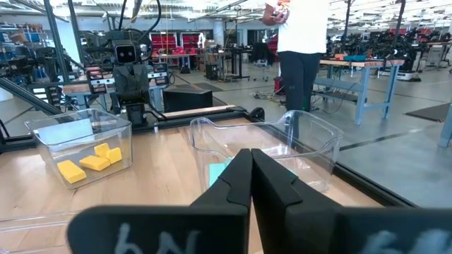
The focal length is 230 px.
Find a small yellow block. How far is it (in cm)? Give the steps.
Location: (93, 162)
Opposite edges: (81, 160), (108, 166)
Apparent span = √((108 - 81)² + (166 - 160)²) = 28 px
True span ≈ 5.3 cm
Distance = focal length × true span / apparent span = 230 × 5.3 / 28 = 43.5 cm
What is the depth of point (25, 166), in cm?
52.0
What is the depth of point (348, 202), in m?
0.369
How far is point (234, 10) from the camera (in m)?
5.081
